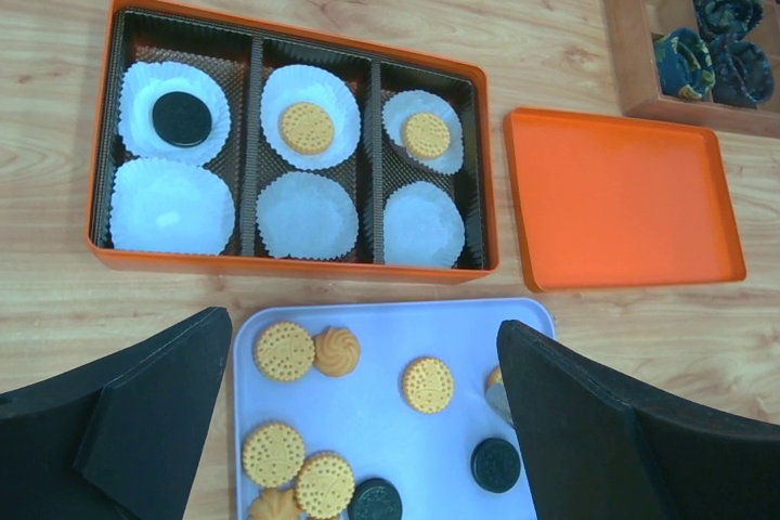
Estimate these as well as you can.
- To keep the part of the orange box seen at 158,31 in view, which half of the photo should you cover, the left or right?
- Right.
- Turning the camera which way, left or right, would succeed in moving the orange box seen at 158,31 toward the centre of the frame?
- Left.
